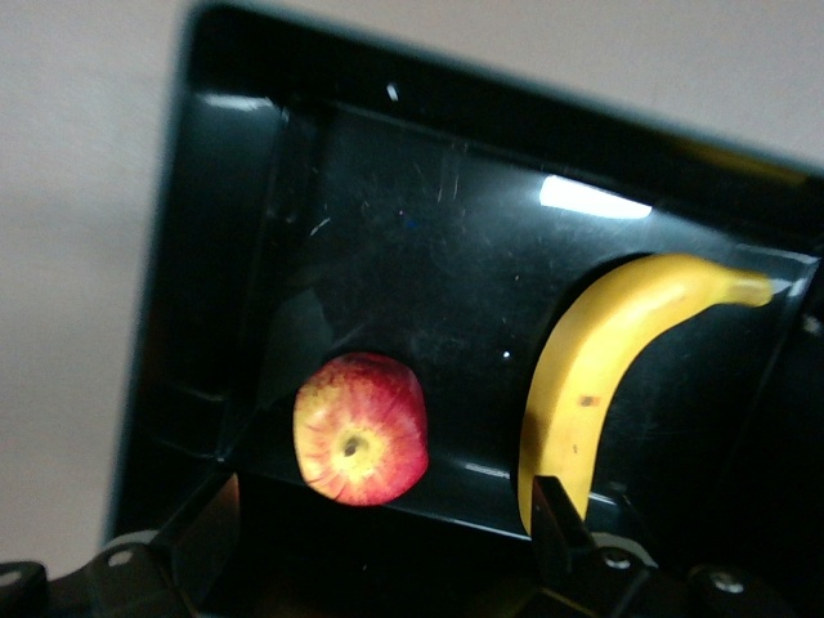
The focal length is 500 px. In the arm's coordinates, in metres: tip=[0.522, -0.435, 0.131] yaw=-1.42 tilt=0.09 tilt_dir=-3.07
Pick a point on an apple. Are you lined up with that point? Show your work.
Apple: pixel (359, 430)
Spot straight below the gripper: (394, 425)
Error right in the image ≈ -0.015 m
Error up in the image ≈ -0.002 m
Image right, in the arm's axes = (cos(yaw), sin(yaw)) = (cos(-1.42), sin(-1.42)) = (0.150, -0.989)
Image up, in the arm's axes = (-sin(yaw), cos(yaw)) = (0.989, 0.150)
Move = error right · image right + error up · image up = -0.015 · (0.150, -0.989) + (-0.002) · (0.989, 0.150) = (-0.004, 0.015) m
Goal = tip + move = (0.522, -0.435) + (-0.004, 0.015) = (0.518, -0.420) m
Distance to move = √((-0.004)² + 0.015²) = 0.016 m
Lined up (within 0.02 m)? 0.016 < 0.02, so yes
